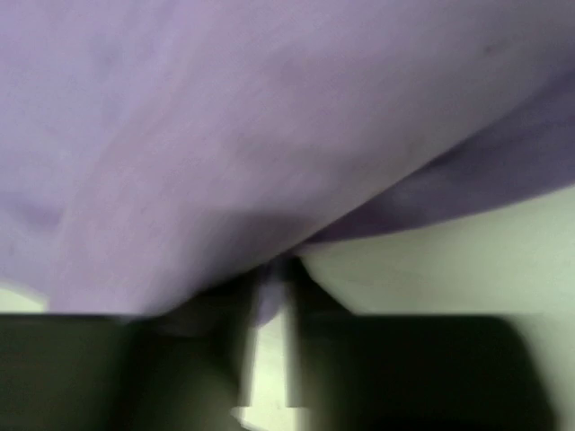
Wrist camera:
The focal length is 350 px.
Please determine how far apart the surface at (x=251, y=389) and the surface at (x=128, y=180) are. About 5.7 inches, straight-line.
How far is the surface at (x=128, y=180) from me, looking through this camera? Somewhere near 5.6 inches.
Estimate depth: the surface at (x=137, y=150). 5.4 inches, roughly.
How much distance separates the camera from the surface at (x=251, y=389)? Depth: 8.4 inches.
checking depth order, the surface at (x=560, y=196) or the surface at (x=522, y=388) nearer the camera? The surface at (x=522, y=388) is the nearer one.
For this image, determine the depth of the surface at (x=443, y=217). It's 4.4 inches away.
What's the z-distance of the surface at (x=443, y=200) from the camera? Looks like 4.4 inches.
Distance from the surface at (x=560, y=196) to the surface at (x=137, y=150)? About 5.7 inches apart.
